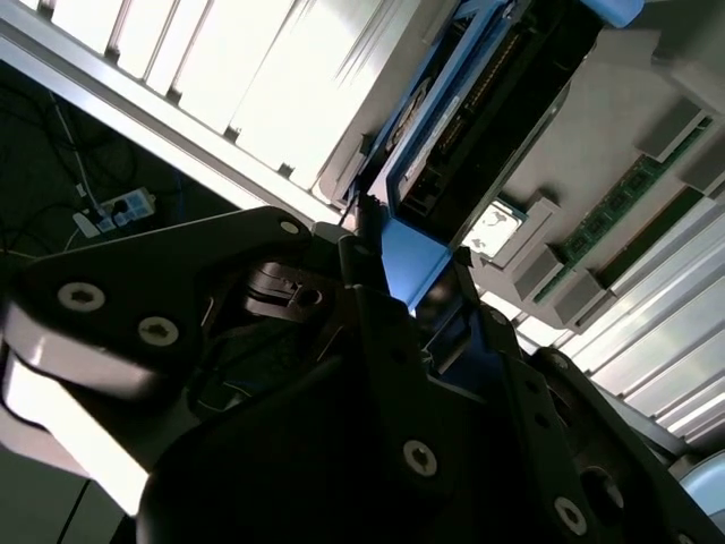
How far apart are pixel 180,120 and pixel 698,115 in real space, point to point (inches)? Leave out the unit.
11.6
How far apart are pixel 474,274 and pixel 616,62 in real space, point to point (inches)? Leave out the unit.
5.8
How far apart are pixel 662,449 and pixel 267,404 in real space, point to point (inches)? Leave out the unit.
17.5
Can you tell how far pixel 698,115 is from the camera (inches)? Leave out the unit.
9.3
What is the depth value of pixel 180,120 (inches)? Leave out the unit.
10.9
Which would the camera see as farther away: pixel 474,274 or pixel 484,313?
pixel 474,274
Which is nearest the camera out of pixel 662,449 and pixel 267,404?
pixel 267,404
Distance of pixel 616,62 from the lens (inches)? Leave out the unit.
9.5
